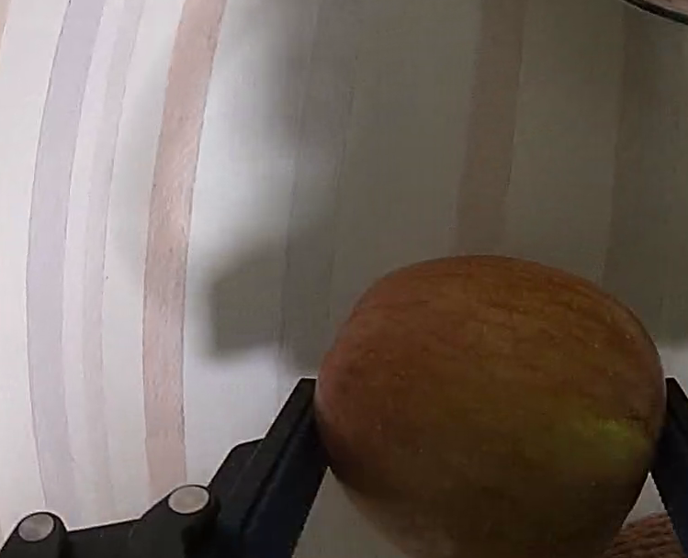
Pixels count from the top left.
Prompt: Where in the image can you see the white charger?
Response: Not in view

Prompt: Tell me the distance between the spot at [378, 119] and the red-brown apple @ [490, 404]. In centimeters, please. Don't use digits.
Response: Eight centimetres

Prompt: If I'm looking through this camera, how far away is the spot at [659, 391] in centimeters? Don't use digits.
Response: Nine centimetres

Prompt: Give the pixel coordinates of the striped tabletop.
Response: [204, 73]

